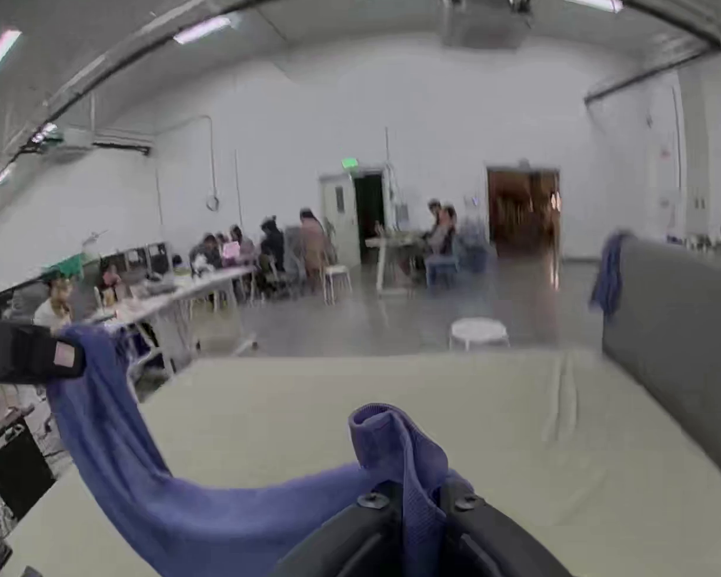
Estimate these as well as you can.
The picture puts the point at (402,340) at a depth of 3.05 m.
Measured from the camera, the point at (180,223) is 7.94 m away.
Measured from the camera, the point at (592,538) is 0.41 m away.
